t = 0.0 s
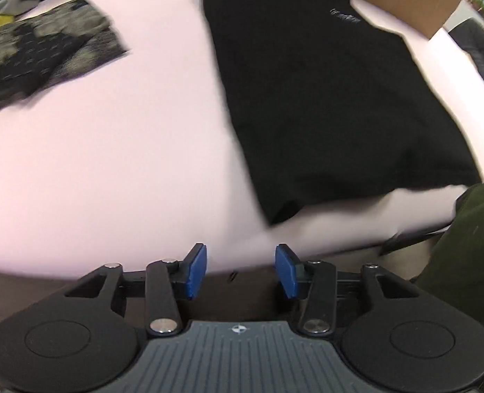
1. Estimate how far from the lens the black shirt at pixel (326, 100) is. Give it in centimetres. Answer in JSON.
{"estimate_cm": 25.1}
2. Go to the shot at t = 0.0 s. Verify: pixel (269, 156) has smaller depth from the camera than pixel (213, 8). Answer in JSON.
{"estimate": true}
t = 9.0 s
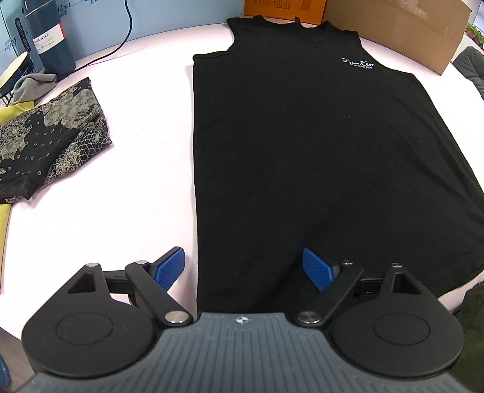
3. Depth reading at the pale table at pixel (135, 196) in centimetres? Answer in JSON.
{"estimate_cm": 17.7}
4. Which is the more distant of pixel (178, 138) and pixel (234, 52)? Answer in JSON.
{"estimate": "pixel (234, 52)"}
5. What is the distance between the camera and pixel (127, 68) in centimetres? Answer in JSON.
{"estimate_cm": 28.4}
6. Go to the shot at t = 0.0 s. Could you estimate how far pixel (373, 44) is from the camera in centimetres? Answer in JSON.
{"estimate_cm": 35.3}
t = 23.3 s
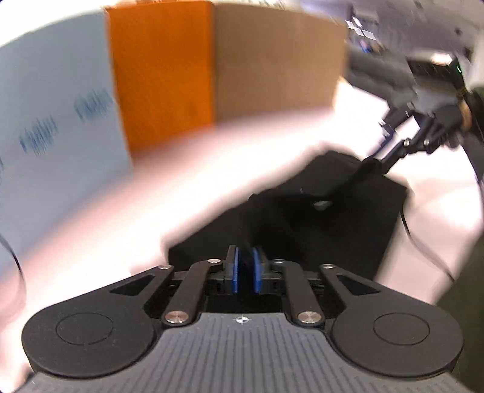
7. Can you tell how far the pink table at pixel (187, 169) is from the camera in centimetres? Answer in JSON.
{"estimate_cm": 38.2}
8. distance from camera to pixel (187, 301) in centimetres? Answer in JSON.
{"estimate_cm": 7.0}
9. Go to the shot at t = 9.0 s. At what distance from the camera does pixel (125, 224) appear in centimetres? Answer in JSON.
{"estimate_cm": 16.4}
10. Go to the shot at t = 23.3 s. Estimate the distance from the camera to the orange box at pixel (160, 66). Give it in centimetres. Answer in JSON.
{"estimate_cm": 30.7}
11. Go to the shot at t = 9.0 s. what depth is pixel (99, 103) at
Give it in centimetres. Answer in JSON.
{"estimate_cm": 21.7}
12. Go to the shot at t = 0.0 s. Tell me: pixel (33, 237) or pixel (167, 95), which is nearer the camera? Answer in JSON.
{"estimate": "pixel (33, 237)"}
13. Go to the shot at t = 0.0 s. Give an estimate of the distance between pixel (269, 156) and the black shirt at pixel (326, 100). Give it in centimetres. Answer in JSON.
{"estimate_cm": 10.5}
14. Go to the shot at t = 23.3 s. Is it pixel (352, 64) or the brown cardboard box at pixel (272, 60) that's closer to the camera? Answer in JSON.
{"estimate": "brown cardboard box at pixel (272, 60)"}
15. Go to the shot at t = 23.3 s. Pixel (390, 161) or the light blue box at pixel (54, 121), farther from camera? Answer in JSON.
{"estimate": "pixel (390, 161)"}
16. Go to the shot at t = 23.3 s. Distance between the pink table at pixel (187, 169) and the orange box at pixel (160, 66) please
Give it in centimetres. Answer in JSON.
{"estimate_cm": 18.7}
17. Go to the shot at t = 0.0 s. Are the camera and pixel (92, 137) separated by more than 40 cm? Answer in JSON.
{"estimate": false}
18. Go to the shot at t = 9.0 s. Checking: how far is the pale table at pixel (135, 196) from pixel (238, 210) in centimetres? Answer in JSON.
{"estimate_cm": 8.7}
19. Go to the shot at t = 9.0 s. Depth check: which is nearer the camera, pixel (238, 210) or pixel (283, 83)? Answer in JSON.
{"estimate": "pixel (238, 210)"}
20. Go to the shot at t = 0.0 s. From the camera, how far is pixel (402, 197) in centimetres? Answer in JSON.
{"estimate_cm": 23.1}
